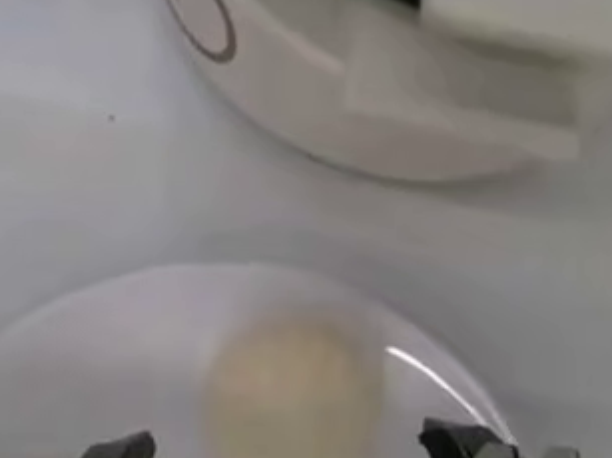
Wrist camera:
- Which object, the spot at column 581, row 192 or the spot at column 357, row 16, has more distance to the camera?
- the spot at column 581, row 192
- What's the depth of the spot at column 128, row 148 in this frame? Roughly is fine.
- 0.34 m
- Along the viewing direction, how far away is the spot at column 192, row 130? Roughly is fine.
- 0.35 m
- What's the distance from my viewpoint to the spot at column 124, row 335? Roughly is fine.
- 0.29 m
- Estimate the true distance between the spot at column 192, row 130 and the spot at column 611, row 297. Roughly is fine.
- 0.24 m
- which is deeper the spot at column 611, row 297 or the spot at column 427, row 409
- the spot at column 611, row 297
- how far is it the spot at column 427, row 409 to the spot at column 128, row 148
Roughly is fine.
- 0.20 m
